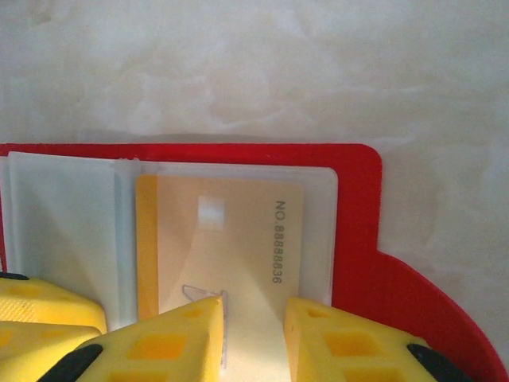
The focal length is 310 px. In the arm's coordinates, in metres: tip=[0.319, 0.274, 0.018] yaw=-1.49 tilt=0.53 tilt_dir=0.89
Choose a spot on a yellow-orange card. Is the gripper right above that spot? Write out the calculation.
Yellow-orange card: pixel (219, 239)
Going straight down, the gripper lands at: (256, 312)
Error right in the picture ~ -0.012 m
Error up in the picture ~ 0.021 m
Picture right, in the arm's axes = (cos(yaw), sin(yaw)) = (cos(-1.49), sin(-1.49)) = (0.081, -0.997)
Picture up, in the arm's axes = (-sin(yaw), cos(yaw)) = (0.997, 0.081)
Move = error right * picture right + error up * picture up = -0.012 * (0.081, -0.997) + 0.021 * (0.997, 0.081) = (0.020, 0.014) m
New position = tip + move = (0.319, 0.274) + (0.020, 0.014) = (0.339, 0.288) m
Length of the move = sqrt(0.020**2 + 0.014**2) = 0.024 m
Lined up (within 0.02 m)? 0.024 >= 0.02, so no
